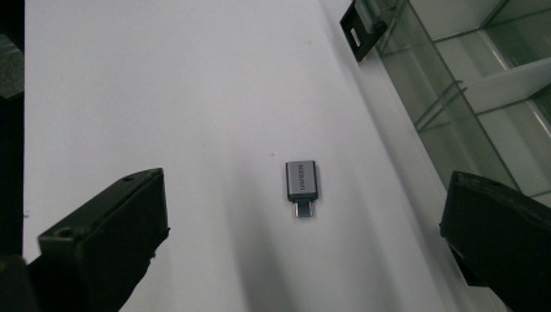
**Question:** Before I do anything, I need to know how wide the small grey USB adapter is. In inches, please.
**Answer:** 0.5

**Question:** Please, the length of the small grey USB adapter? In inches, please.
**Answer:** 1.0

**Question:** So how far away from us is the small grey USB adapter in this picture? In inches, please.
**Answer:** 5.3

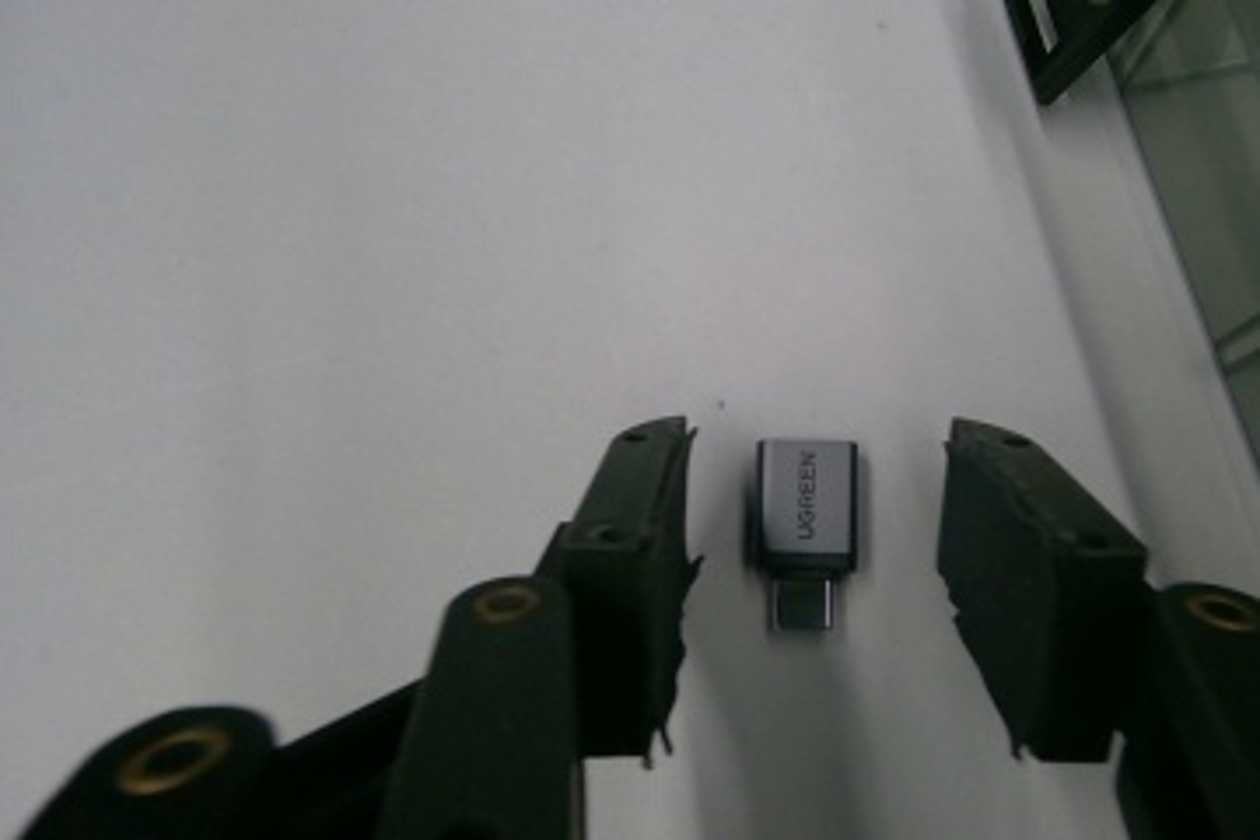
**Question:** So how far away from us is the small grey USB adapter in this picture? In inches, please.
**Answer:** 4.2

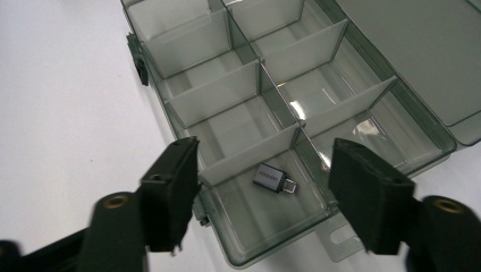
**Question:** So how far away from us is the small grey USB adapter in this picture? In inches, please.
**Answer:** 6.2

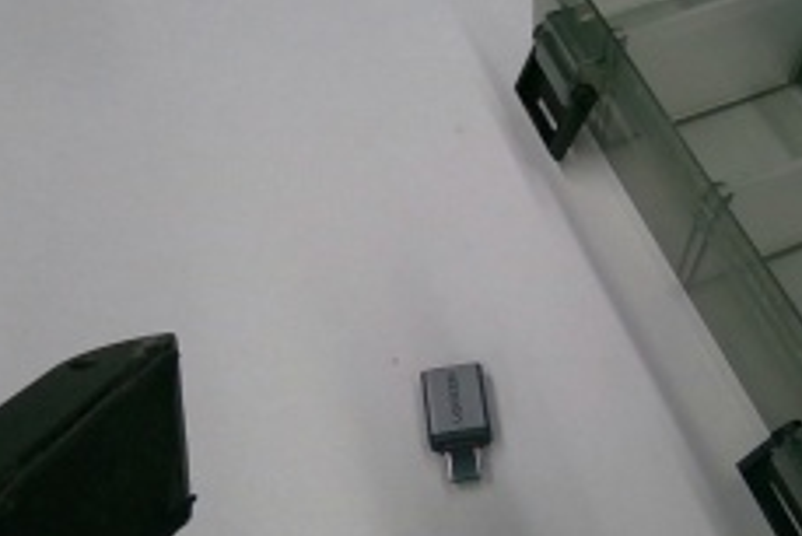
**Question:** So how far away from us is the small grey USB adapter in this picture? In inches, please.
**Answer:** 6.9

